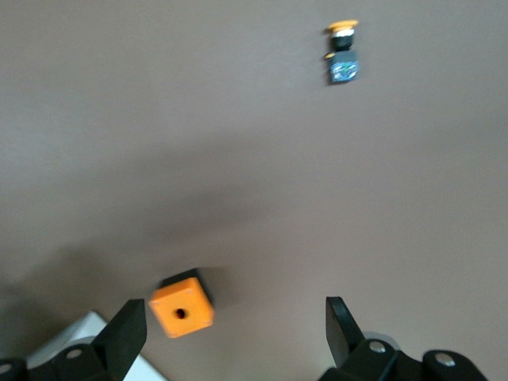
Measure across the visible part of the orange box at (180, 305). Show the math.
Actual size ≈ 9.9 cm
Opposite edges: (168, 278), (193, 331)
Apparent size = √((193 - 168)² + (331 - 278)²) = 59 px
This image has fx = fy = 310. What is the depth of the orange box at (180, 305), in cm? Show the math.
Depth = focal length · actual size / apparent size = 310 · 9.9 / 59 = 52.0 cm
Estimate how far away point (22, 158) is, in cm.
47.8
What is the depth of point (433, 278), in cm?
55.9
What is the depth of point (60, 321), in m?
0.564
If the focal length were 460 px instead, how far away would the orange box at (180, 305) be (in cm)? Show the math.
Depth = focal length · actual size / apparent size = 460 · 9.9 / 59 = 77.2 cm
